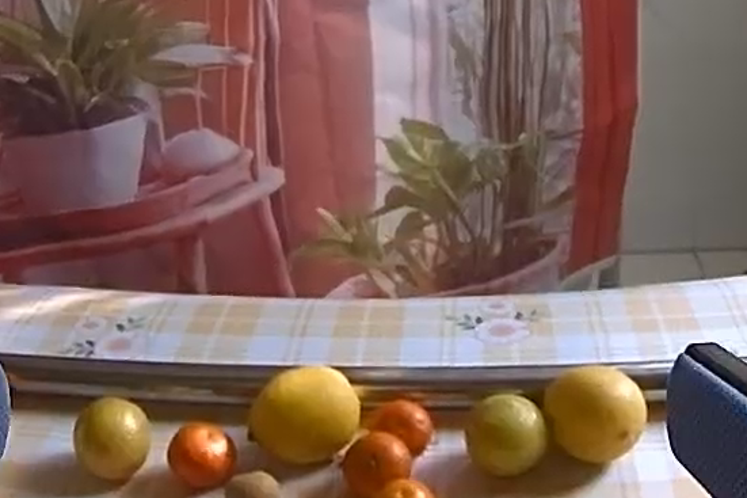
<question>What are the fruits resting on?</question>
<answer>A checked tablecloth</answer>
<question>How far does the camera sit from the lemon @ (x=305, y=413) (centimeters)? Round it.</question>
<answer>55</answer>
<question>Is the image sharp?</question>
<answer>No, it looks rather soft and slightly blurry.</answer>
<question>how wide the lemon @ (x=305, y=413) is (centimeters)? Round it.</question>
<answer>6</answer>
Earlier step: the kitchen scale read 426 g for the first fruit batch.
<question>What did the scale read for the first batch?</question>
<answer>The scale read 426 g for the first fruit batch.</answer>
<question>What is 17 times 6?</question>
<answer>17 times 6 is 102.</answer>
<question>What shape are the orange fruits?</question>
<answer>Round</answer>
